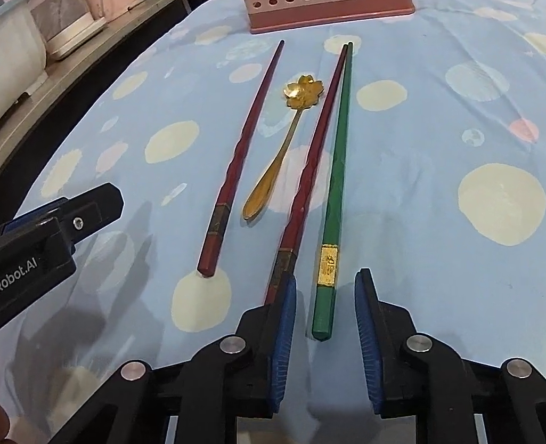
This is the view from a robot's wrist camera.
closer one (pixel (205, 11), pixel (469, 150)): Pixel (469, 150)
pixel (431, 237) → pixel (469, 150) length: 5.9 cm
depth gap pixel (315, 136) vs pixel (431, 237): 5.8 cm
true distance pixel (205, 11) to pixel (436, 155): 45.4 cm
